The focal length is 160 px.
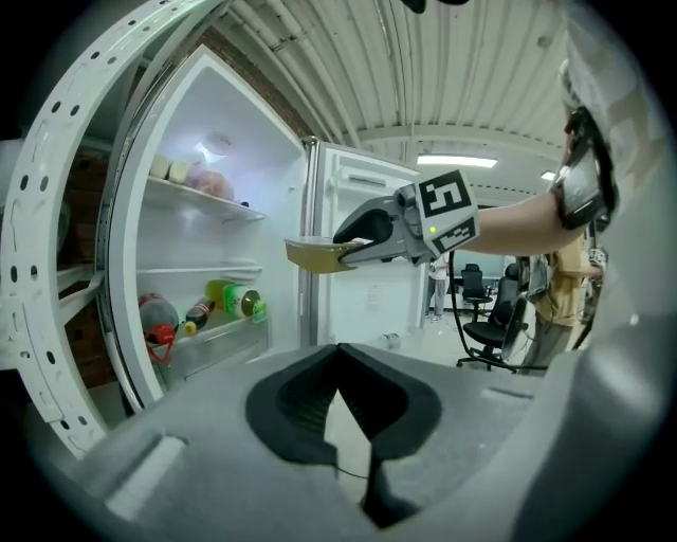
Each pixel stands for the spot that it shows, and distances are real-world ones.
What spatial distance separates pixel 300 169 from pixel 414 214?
48.6cm

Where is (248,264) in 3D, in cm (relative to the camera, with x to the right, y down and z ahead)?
(-35.8, -2.0, 57.8)

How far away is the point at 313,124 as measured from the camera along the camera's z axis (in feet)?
4.472

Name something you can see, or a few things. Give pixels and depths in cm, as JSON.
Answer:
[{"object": "container", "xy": [315, 255], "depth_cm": 23.8}]

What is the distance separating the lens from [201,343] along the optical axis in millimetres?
312

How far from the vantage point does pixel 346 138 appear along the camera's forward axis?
1.655 meters

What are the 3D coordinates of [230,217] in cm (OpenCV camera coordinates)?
(-45.0, -21.3, 56.8)

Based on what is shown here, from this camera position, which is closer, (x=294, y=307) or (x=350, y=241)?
(x=350, y=241)

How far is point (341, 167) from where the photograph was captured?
447 mm

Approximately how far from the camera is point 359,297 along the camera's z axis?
54.8cm

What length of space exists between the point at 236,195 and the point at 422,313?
0.954 metres

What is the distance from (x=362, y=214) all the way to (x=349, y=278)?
0.317 metres

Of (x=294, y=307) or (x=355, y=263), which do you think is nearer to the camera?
(x=355, y=263)

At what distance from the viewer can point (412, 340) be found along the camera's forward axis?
558 mm

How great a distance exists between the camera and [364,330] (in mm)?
556

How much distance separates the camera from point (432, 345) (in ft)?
5.909

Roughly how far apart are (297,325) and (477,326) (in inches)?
73.99
